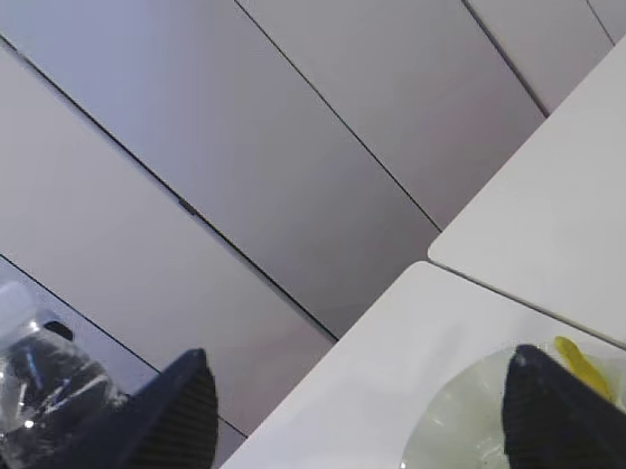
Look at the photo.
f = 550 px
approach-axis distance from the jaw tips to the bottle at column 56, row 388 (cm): 10.0
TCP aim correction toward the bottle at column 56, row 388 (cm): 13.0 left; 8.4 down
